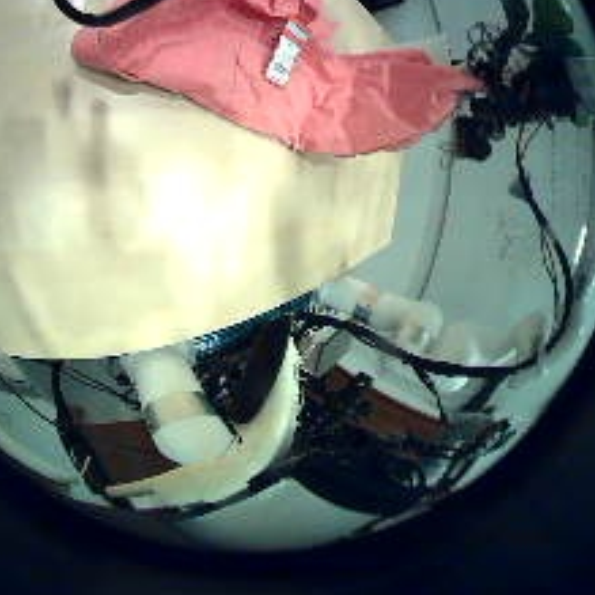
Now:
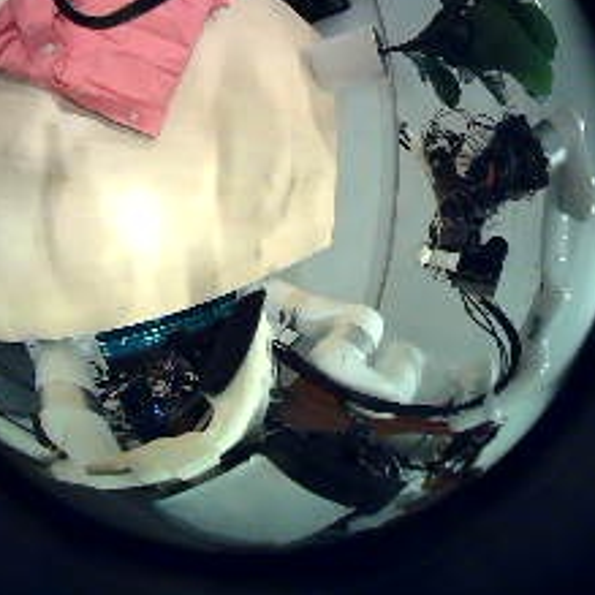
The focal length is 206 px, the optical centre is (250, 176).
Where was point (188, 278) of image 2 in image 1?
[286, 278]
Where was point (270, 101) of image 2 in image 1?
hidden
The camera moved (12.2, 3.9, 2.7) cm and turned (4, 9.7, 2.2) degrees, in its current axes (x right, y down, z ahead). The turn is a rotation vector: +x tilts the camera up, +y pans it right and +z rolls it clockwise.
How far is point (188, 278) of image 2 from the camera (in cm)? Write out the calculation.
Match in image 1: (286, 278)
Lens distortion: too large to triangulate
Depth ≈ 32.7 cm
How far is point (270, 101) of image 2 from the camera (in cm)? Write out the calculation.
Match in image 1: hidden, so can't triangulate
Depth ≈ 45.5 cm
